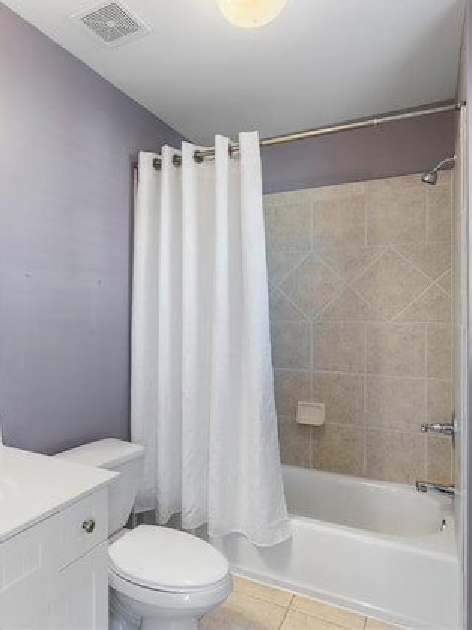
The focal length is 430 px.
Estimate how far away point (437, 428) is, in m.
2.027
